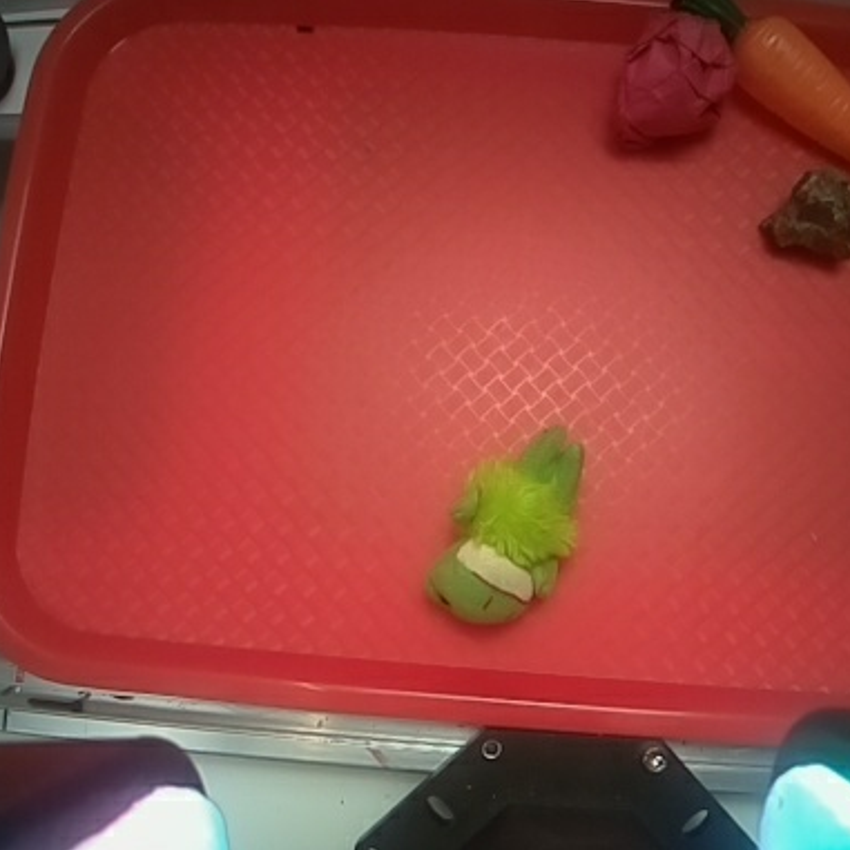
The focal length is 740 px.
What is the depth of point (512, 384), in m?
0.297
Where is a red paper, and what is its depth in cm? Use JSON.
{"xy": [668, 83], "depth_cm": 27.2}
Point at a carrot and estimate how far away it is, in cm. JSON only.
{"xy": [817, 92], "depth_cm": 28.9}
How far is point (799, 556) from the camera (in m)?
0.287
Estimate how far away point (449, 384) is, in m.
0.298
